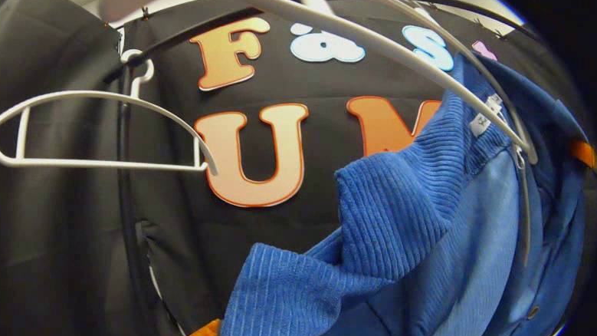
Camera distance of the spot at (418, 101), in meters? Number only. 0.651
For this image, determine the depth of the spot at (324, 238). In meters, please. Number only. 0.652
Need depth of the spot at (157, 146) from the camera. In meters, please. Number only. 0.698
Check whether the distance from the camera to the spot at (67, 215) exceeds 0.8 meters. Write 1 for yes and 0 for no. 0
